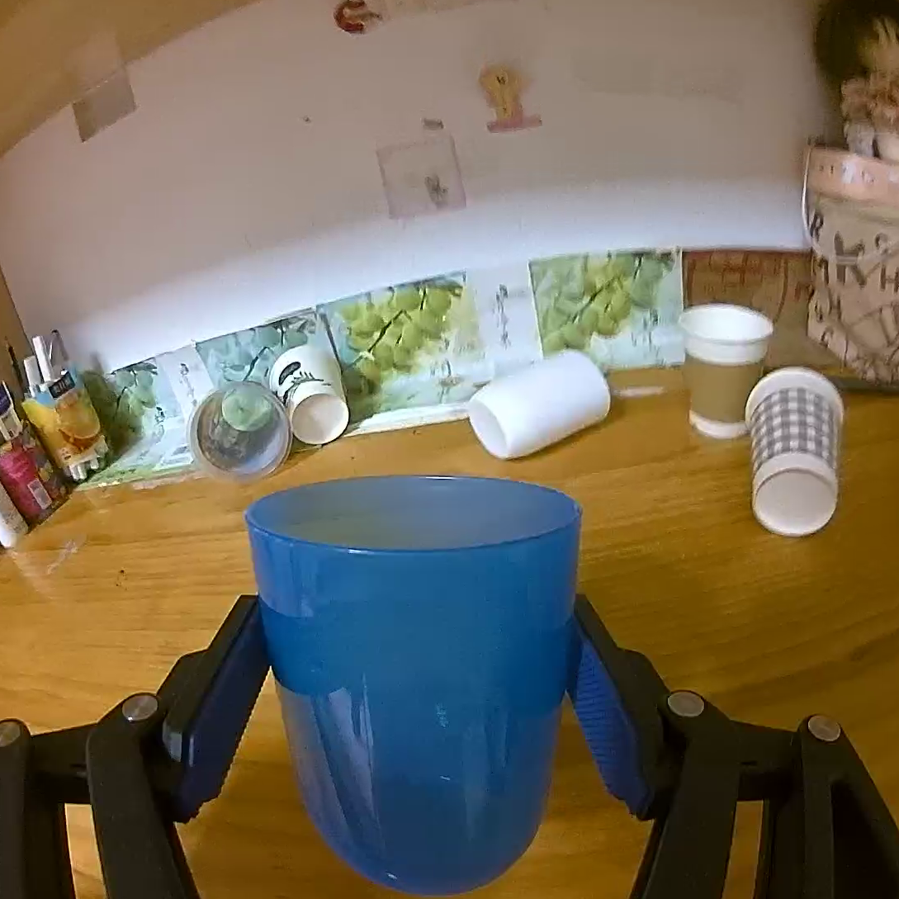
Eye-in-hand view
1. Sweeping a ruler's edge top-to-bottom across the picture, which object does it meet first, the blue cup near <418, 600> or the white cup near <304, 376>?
the white cup
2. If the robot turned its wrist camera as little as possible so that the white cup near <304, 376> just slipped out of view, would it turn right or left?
right
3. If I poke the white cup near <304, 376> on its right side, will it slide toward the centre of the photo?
no
